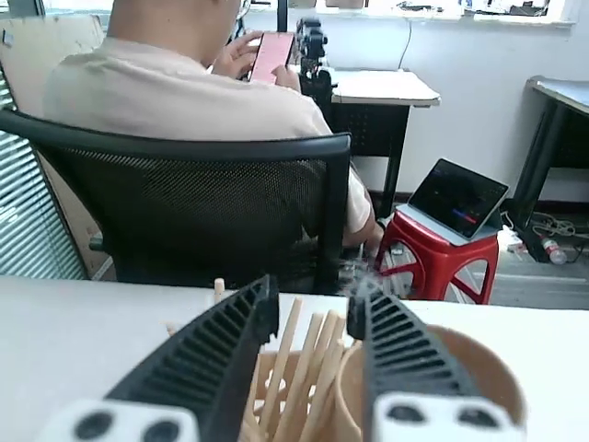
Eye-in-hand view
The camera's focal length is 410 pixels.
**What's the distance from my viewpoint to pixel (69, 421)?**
About 7.3 centimetres.

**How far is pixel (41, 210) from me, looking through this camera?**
About 108.8 centimetres.

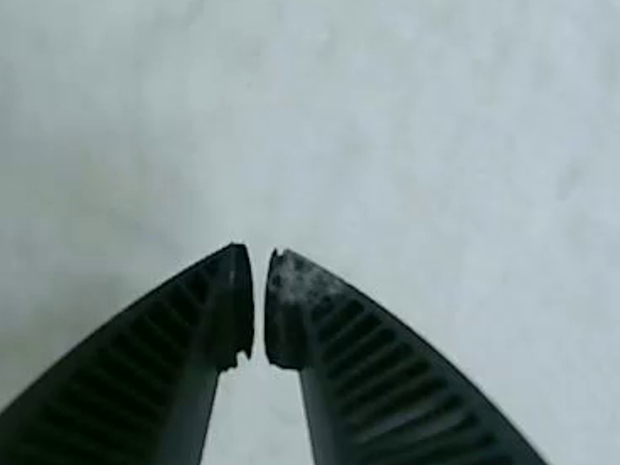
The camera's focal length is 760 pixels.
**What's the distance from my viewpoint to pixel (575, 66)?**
About 21.6 centimetres.

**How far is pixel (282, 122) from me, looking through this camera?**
About 18.1 centimetres.

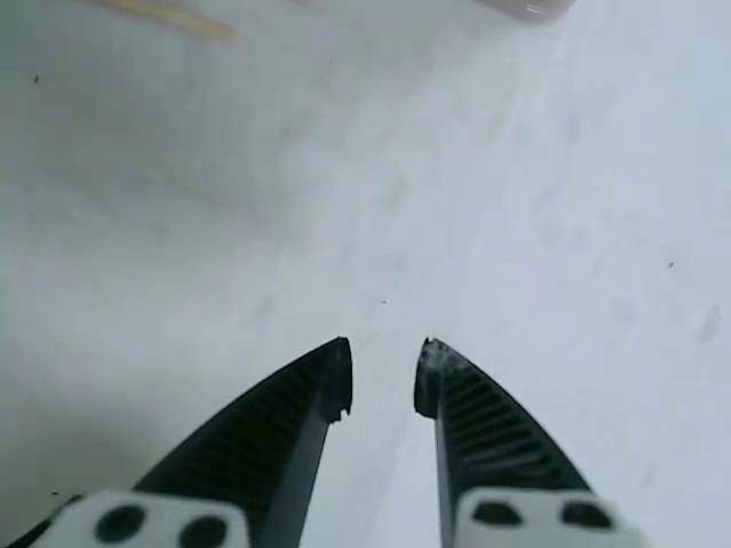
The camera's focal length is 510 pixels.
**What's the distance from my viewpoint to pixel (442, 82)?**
About 18.7 centimetres.

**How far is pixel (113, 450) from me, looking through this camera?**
About 18.3 centimetres.

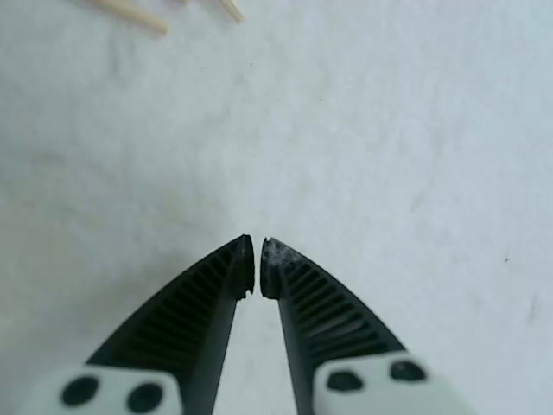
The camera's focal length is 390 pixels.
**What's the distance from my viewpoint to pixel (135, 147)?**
About 15.8 centimetres.

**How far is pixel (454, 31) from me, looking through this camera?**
About 22.5 centimetres.

